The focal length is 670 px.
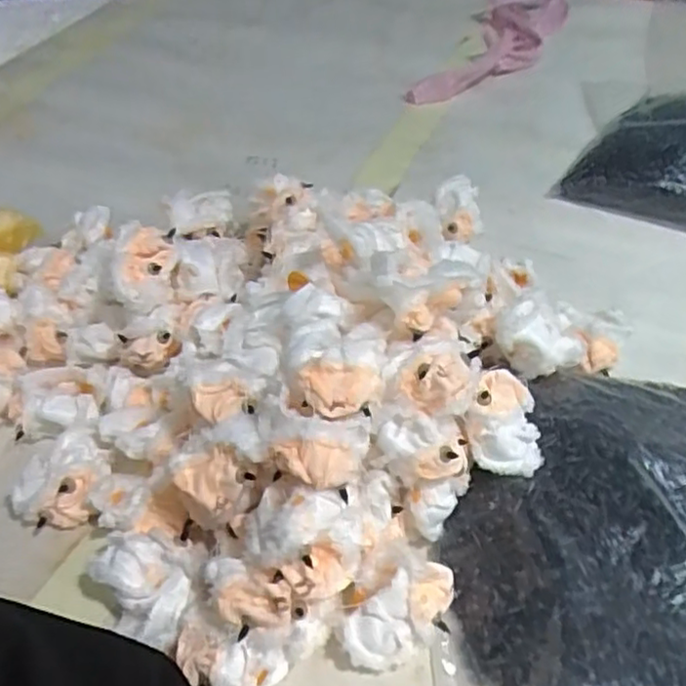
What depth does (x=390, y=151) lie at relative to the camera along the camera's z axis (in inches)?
26.39

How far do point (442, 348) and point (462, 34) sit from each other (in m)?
0.65

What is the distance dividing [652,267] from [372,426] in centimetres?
32.7

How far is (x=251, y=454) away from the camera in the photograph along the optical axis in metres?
0.34

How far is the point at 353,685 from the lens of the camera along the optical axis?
0.34 m

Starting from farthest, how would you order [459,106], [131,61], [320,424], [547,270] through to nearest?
[131,61]
[459,106]
[547,270]
[320,424]

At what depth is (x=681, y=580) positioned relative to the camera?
325mm

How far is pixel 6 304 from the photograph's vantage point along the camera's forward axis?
468 millimetres

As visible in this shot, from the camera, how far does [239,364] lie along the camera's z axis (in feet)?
1.21

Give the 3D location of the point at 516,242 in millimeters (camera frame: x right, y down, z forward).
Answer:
(150, -87, 572)

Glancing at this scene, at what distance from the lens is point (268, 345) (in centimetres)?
37.8

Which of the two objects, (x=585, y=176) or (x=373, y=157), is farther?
(x=373, y=157)

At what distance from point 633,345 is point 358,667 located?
0.988 ft

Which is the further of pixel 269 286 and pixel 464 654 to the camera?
pixel 269 286

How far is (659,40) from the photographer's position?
64.8cm

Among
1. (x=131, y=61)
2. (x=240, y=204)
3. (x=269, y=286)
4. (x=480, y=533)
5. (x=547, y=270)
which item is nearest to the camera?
(x=480, y=533)

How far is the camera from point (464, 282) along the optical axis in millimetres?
367

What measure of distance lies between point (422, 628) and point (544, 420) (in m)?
0.14

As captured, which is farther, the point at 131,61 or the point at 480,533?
the point at 131,61

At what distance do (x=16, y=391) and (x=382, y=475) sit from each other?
0.801 ft

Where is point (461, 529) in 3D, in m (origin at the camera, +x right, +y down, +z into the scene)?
(0.066, 0.105, 0.377)

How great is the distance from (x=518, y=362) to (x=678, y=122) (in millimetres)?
285

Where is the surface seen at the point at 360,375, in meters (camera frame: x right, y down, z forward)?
(0.009, 0.017, 0.346)
